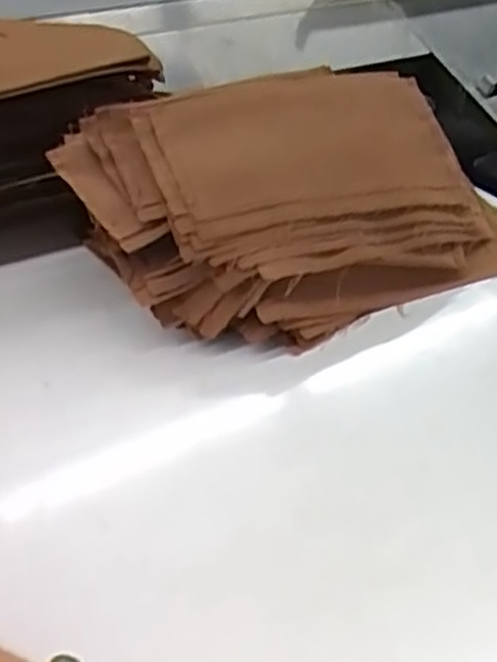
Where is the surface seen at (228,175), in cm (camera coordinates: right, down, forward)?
(-1.3, -9.9, 47.5)

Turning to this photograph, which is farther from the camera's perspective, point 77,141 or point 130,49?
point 130,49

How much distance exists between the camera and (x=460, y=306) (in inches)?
19.49

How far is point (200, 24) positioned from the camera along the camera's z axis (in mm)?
1017

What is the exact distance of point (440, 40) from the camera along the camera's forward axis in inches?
42.77

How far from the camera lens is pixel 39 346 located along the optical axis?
47.0 centimetres

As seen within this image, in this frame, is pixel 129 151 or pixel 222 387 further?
pixel 129 151

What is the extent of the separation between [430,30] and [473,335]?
749 millimetres

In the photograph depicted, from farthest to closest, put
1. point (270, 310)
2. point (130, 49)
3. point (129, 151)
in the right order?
point (130, 49) > point (129, 151) > point (270, 310)

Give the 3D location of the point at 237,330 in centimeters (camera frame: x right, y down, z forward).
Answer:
(-0.6, 0.0, 46.2)

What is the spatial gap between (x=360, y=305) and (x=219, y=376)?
10.5cm

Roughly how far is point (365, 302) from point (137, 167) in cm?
17.5

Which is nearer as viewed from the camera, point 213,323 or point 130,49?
point 213,323

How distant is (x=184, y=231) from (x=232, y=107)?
114mm

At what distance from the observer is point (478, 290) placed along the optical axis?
0.508 m

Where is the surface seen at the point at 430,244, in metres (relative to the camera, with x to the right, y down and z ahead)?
(0.124, -0.059, 0.505)

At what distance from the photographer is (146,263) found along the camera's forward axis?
464 mm

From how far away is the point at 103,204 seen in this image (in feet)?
1.568

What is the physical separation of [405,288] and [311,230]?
8.2 cm

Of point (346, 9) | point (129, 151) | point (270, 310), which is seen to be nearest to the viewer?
point (270, 310)

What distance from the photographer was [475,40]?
1.116 meters

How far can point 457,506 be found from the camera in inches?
19.75

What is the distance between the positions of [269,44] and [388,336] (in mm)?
675
